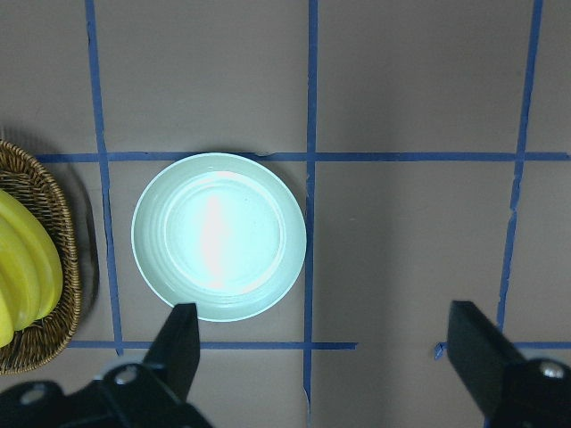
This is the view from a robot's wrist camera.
Question: Determine whether point [134, 317] is located at a distance greater than 40 cm from the camera.
a: Yes
b: No
Answer: a

Question: Determine whether point [4, 138] is located at a distance greater than 60 cm from the camera.
a: Yes
b: No
Answer: b

Question: Determine whether point [33, 239] is located at a distance greater than 20 cm from the camera.
a: No
b: Yes
Answer: b

Question: Determine whether point [114, 292] is located at a distance greater than 40 cm from the camera.
a: No
b: Yes
Answer: b

Question: Determine whether point [521, 124] is located at a distance greater than 20 cm from the camera.
a: No
b: Yes
Answer: b

